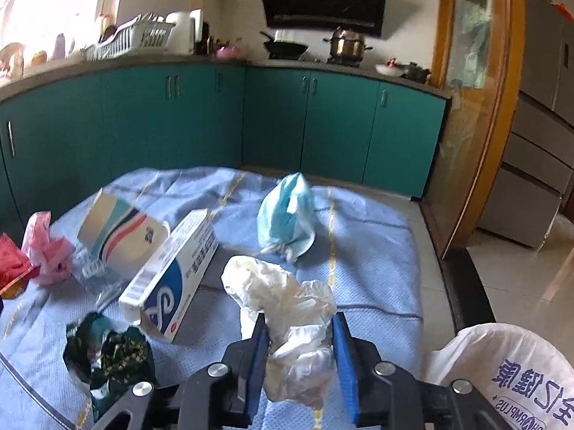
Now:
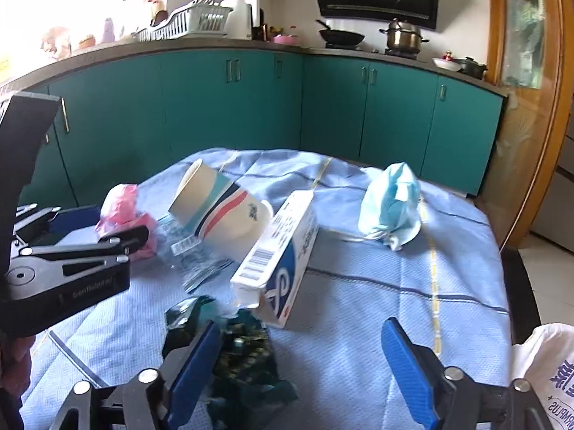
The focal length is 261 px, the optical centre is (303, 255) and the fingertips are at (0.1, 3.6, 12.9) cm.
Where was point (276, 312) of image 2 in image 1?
[160, 328]
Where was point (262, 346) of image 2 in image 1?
[135, 353]
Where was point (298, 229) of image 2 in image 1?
[184, 249]
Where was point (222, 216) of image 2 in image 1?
[119, 241]
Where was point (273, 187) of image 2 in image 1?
[183, 207]
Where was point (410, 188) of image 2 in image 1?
[301, 199]
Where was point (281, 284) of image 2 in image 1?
[164, 302]
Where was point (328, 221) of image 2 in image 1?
[230, 237]
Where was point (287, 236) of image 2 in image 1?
[171, 257]
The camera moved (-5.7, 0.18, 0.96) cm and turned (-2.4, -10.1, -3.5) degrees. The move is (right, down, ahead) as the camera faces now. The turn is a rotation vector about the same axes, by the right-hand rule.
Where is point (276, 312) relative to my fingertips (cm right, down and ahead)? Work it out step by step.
Match in image 1: (160, 328)
Lens distortion: too large to triangulate
Depth by eye ≈ 16.9 cm
Right of the camera = (x − centre x) × depth ÷ focal length = (276 − 303) × 16.9 ÷ 261 = -1.7 cm
Down from the camera = (y − centre y) × depth ÷ focal length = (312 − 255) × 16.9 ÷ 261 = 3.7 cm
Offset = (right, down, depth) − fingertips = (-1.7, 3.7, 16.9) − (0.1, 3.6, 12.9) = (-1.8, 0.1, 4.0) cm
Would the fingertips close on that exact spot? no
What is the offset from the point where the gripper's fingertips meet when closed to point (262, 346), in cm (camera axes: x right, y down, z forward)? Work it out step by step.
Match in image 1: (135, 353)
Lens distortion: too large to triangulate
Depth by eye ≈ 13.1 cm
Right of the camera ≈ -2.2 cm
Down from the camera ≈ 4.8 cm
Offset = (right, down, depth) − fingertips = (-2.2, 4.8, 13.1) − (0.1, 3.6, 12.9) = (-2.3, 1.2, 0.2) cm
Would the fingertips close on that exact spot? maybe
